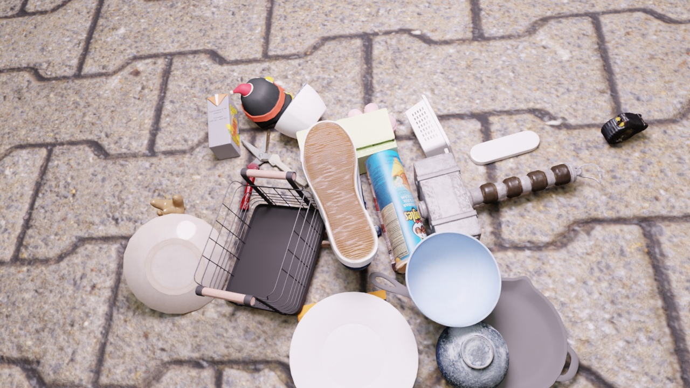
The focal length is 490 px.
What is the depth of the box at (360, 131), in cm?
96.9
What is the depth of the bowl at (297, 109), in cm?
103.0
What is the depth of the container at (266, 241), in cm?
88.6
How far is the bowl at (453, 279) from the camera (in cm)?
79.7
